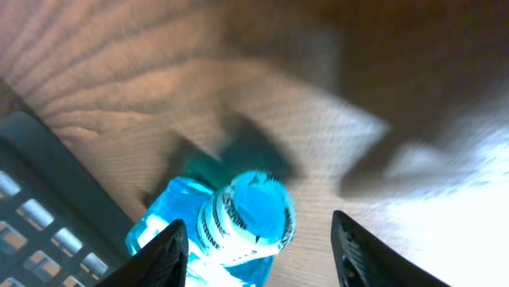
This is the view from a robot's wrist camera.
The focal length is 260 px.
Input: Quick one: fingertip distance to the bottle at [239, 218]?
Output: 1 cm
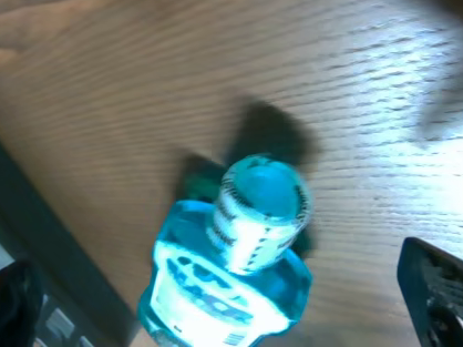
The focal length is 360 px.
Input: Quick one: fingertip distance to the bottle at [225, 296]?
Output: 6 cm
